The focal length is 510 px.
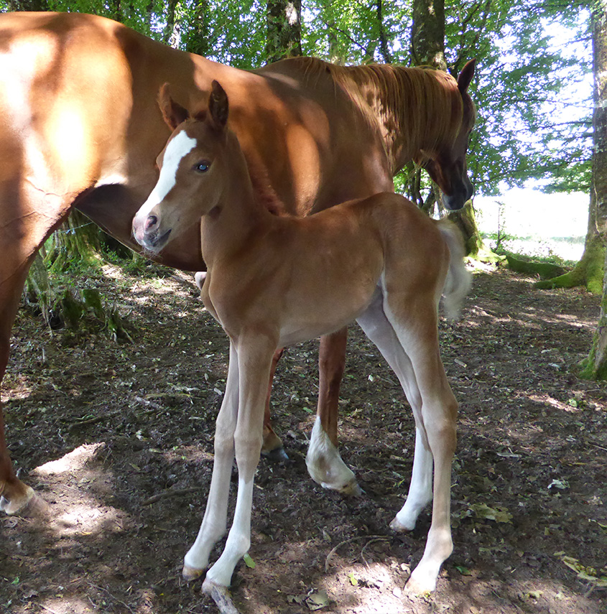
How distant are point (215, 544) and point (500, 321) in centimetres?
536

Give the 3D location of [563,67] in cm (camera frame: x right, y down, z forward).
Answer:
(548, -506, 1071)

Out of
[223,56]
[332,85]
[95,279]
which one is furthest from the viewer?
[223,56]

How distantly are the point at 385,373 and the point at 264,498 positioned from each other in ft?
7.64

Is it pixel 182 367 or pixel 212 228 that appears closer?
pixel 212 228

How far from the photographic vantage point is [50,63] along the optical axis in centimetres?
231

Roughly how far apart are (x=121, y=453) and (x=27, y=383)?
158cm

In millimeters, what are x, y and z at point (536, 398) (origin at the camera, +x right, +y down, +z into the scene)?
(1901, 751, 4148)

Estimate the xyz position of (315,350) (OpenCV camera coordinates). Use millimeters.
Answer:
(130, 458, 5402)

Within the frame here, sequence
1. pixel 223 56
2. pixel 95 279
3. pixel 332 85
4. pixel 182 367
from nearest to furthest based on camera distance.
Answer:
pixel 332 85 < pixel 182 367 < pixel 95 279 < pixel 223 56

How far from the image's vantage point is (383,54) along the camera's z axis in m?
9.99

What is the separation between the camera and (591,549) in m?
2.38

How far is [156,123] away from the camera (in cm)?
248

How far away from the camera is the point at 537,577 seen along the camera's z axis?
2209 millimetres

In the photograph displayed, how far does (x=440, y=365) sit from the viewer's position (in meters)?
2.31

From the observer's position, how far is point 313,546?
2391mm

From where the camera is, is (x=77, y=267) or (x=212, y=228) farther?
(x=77, y=267)

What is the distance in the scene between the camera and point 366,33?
1045cm

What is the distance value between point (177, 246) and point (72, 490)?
4.78 ft

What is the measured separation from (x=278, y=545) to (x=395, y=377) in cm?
253

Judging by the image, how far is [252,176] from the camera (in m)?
2.72

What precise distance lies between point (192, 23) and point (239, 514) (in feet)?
39.0

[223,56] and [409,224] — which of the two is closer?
[409,224]
